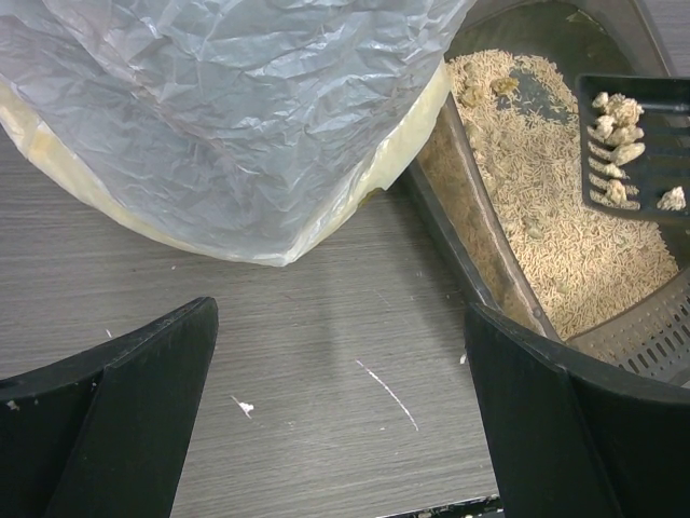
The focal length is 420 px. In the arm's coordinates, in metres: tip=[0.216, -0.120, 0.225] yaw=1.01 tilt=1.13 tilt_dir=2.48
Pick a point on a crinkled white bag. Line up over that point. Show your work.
Crinkled white bag: at (229, 128)
Where the gripper would land: (289, 339)
Error right in the picture ≈ -0.040 m
Error up in the picture ≈ 0.054 m
Picture right, in the arm's axes = (cos(yaw), sin(yaw)) = (cos(1.01), sin(1.01)) = (0.532, 0.847)
Picture up, in the arm's axes = (-sin(yaw), cos(yaw)) = (-0.847, 0.532)
Move = error right × picture right + error up × picture up = -0.040 × (0.532, 0.847) + 0.054 × (-0.847, 0.532) = (-0.067, -0.005) m
Target = tip + move = (0.216, -0.120) + (-0.067, -0.005) = (0.149, -0.125) m
Length of the move = √((-0.067)² + (-0.005)²) = 0.067 m
Lined up before moving (within 0.02 m)? 0.067 ≥ 0.02, so no
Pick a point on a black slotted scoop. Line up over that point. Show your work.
Black slotted scoop: at (660, 169)
Where the gripper would land: (289, 339)
Error right in the picture ≈ 0.235 m
Error up in the picture ≈ 0.110 m
Picture right, in the arm's axes = (cos(yaw), sin(yaw)) = (cos(1.01), sin(1.01)) = (0.532, 0.847)
Picture up, in the arm's axes = (-sin(yaw), cos(yaw)) = (-0.847, 0.532)
Move = error right × picture right + error up × picture up = 0.235 × (0.532, 0.847) + 0.110 × (-0.847, 0.532) = (0.032, 0.258) m
Target = tip + move = (0.216, -0.120) + (0.032, 0.258) = (0.248, 0.138) m
Length of the move = √(0.032² + 0.258²) = 0.260 m
Lined up before moving (within 0.02 m)? 0.260 ≥ 0.02, so no
